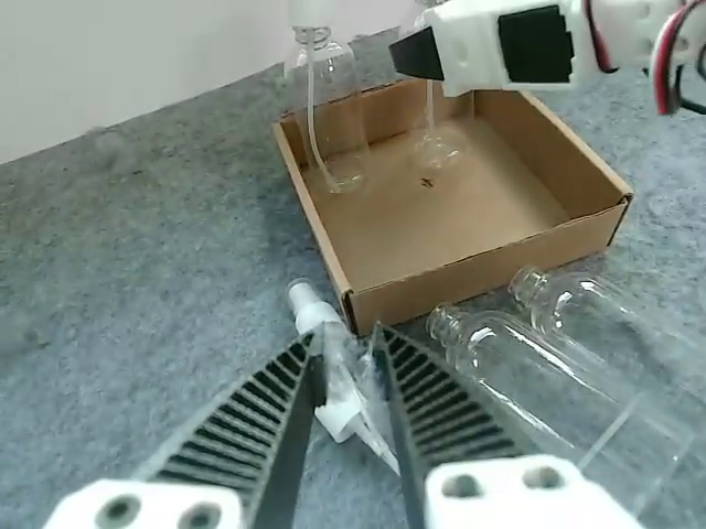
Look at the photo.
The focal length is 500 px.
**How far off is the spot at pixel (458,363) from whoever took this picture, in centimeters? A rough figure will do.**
25 centimeters

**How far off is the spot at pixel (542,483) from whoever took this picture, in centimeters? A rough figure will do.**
8 centimeters

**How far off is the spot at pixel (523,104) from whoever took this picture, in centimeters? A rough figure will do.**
31 centimeters

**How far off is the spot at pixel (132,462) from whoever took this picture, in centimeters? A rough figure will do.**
24 centimeters

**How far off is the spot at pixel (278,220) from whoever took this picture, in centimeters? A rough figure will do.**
32 centimeters

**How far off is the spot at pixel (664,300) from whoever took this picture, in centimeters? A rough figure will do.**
25 centimeters

